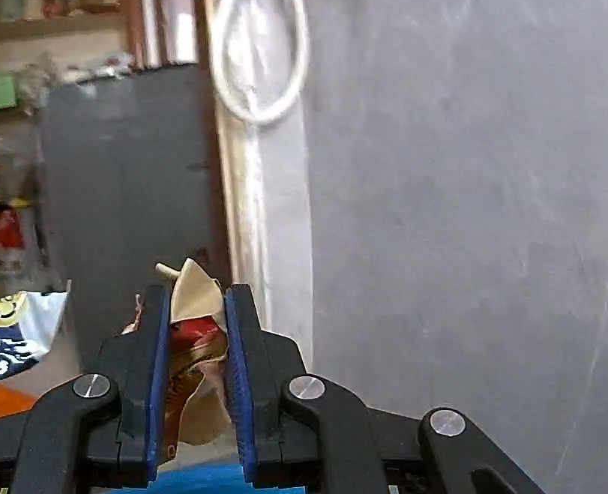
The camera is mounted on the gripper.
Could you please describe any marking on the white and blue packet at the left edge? A yellow smiley-like face
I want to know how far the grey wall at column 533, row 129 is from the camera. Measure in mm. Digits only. 442
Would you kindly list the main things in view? Black and blue gripper, crumpled wrapper, grey wall, dark panel, white loop, shelves, packet
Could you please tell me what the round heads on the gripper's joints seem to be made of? Shiny, silvery metal
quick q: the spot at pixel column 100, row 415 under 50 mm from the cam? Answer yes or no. No.
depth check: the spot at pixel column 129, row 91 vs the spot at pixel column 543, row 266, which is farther spot at pixel column 129, row 91
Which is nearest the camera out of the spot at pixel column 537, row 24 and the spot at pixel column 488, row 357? spot at pixel column 537, row 24
